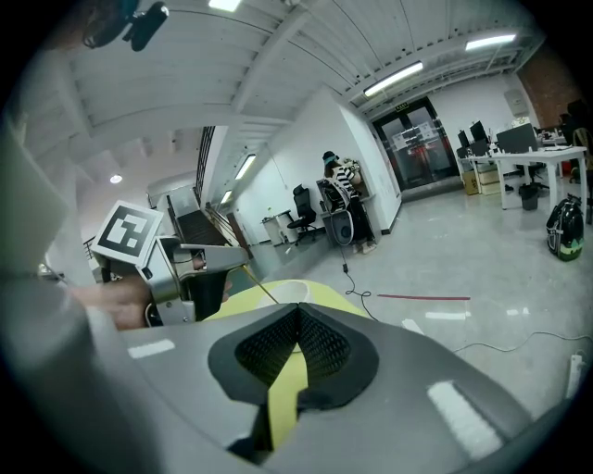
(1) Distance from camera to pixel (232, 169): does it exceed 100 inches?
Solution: Yes
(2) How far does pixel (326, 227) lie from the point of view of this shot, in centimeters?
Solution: 245.2 centimeters.
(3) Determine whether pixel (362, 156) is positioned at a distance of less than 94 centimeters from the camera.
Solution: No
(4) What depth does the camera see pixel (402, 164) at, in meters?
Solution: About 2.974 meters from the camera.
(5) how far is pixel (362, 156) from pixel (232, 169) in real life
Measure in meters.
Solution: About 3.433 meters, straight-line.
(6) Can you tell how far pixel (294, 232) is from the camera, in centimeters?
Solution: Somewhere near 313.8 centimeters.
